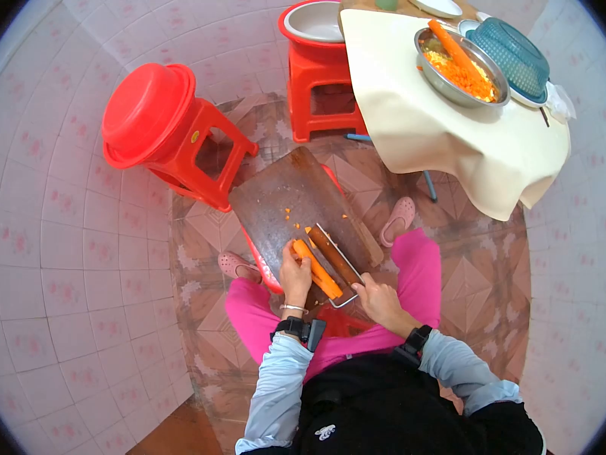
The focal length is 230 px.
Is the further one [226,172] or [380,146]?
[226,172]

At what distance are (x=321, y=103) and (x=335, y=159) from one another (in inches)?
15.13

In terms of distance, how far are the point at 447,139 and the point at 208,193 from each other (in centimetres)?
89.0

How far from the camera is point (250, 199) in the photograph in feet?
1.97

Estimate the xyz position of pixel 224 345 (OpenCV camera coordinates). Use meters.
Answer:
(-0.401, 0.595, 1.030)

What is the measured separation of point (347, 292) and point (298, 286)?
16.8 centimetres

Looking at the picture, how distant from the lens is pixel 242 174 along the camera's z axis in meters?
1.14

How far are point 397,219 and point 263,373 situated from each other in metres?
0.85

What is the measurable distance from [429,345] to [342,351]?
0.718 feet

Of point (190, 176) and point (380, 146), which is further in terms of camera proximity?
point (190, 176)

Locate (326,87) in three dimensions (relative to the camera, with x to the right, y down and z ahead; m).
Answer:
(0.135, -0.818, 1.187)

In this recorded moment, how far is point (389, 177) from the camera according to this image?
107.3 centimetres

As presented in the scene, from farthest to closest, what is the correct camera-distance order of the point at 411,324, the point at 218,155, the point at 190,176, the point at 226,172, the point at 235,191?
the point at 218,155 > the point at 226,172 > the point at 190,176 > the point at 235,191 > the point at 411,324

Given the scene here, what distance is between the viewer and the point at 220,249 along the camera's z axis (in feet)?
3.54

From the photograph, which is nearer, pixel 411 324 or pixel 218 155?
pixel 411 324

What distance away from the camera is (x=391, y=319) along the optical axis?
1.283ft

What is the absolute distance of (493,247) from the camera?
3.233ft

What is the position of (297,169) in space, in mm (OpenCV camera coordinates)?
(-15, -151, 598)

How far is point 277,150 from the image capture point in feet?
3.74

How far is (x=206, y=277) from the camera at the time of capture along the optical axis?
1092mm

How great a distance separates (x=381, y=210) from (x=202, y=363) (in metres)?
1.24

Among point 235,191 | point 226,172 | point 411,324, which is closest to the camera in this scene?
point 411,324

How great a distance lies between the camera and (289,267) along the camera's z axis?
478 millimetres
